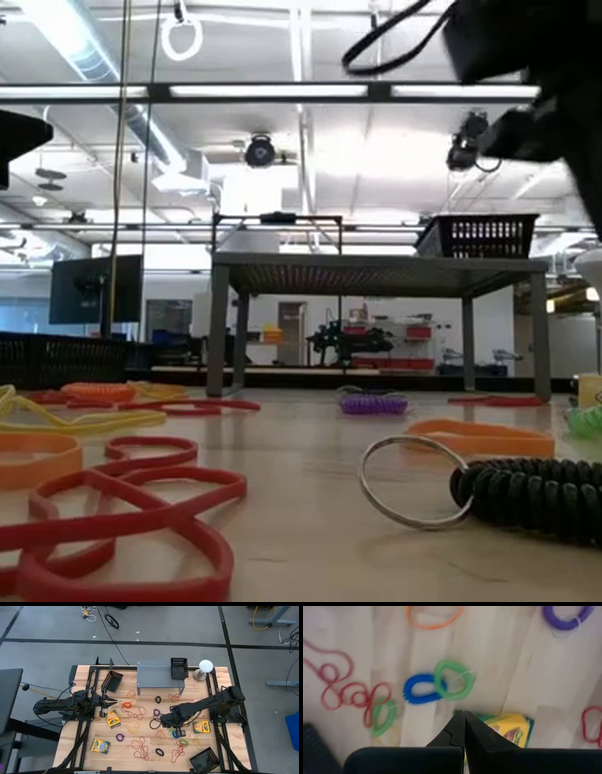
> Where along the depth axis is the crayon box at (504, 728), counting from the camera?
19.3 cm
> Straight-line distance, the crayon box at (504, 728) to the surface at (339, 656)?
23.1 cm
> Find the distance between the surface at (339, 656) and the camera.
19.3 cm
